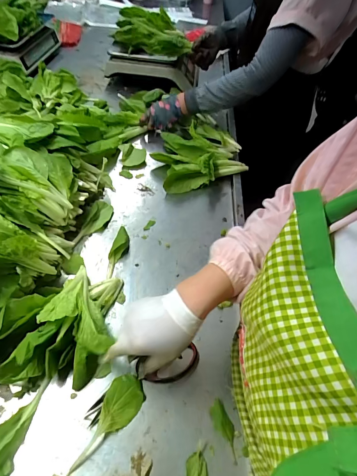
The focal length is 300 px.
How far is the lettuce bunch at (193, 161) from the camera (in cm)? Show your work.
Edge pixels: (164, 178), (239, 149)
Real span ~ 21.7 cm
Span in pixels = sqrt((239 - 164)**2 + (178 - 149)**2) = 80 px
Depth = focal length * real span / span in pixels = 300 * 21.7 / 80 = 81.4 cm
